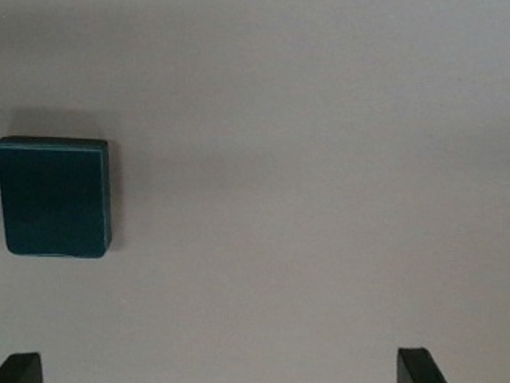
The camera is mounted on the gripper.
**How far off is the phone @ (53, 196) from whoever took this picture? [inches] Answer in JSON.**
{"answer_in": 15.8}

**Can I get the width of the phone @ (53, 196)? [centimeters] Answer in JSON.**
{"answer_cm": 7.3}

